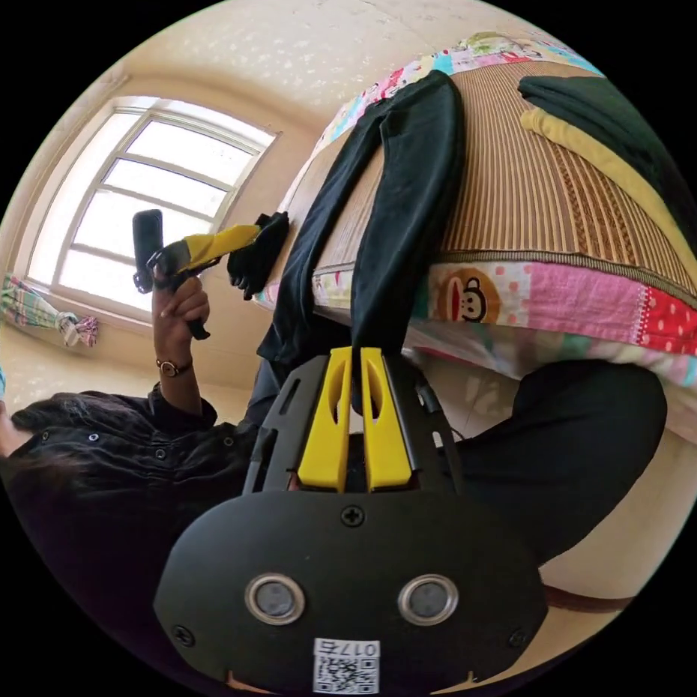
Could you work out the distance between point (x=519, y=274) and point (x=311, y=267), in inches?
Point (x=519, y=274) and point (x=311, y=267) sit about 14.2 inches from each other.

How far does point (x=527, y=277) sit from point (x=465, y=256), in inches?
The vector from point (x=465, y=256) to point (x=527, y=277) has a length of 2.5 inches.

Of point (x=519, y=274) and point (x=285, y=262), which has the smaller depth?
Comparing point (x=519, y=274) with point (x=285, y=262), the nearer to the camera is point (x=519, y=274).

